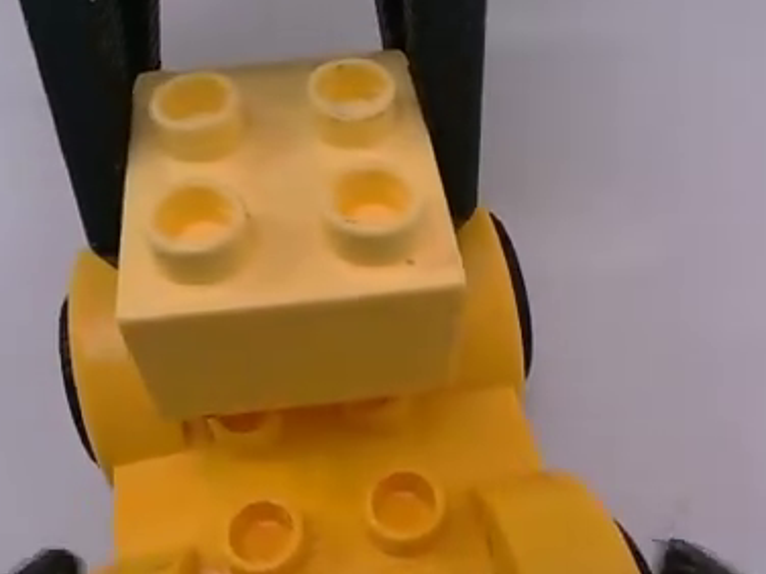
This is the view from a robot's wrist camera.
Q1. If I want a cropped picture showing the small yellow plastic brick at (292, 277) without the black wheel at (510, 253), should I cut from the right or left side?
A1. right

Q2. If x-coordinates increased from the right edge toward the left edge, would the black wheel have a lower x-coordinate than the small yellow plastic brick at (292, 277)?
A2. yes

